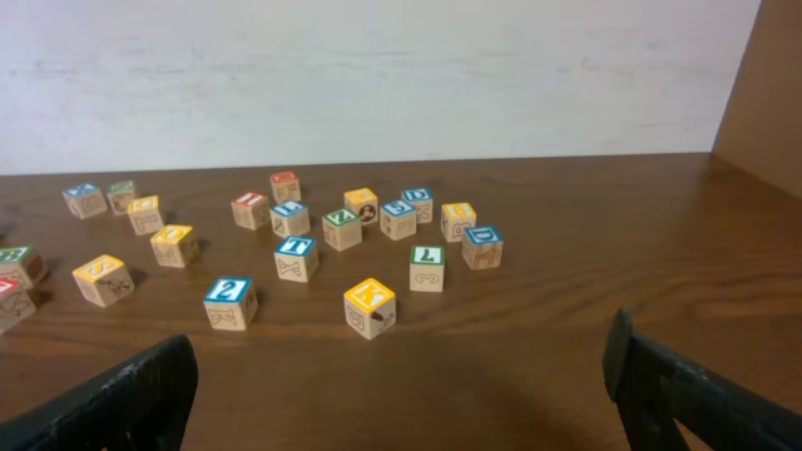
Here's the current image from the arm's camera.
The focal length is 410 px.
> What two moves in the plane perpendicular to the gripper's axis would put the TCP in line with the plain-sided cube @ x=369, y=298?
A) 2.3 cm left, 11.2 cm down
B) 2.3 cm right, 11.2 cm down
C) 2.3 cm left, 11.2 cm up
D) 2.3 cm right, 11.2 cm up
A
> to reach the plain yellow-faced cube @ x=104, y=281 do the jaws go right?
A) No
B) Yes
A
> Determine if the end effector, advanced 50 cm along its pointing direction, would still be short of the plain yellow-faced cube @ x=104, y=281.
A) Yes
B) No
B
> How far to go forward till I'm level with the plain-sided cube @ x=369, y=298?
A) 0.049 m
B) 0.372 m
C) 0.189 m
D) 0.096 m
C
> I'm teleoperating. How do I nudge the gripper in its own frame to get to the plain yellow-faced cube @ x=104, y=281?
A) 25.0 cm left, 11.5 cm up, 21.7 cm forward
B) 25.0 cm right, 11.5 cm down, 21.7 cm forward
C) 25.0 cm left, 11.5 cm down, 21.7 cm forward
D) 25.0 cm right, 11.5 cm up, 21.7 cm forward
C
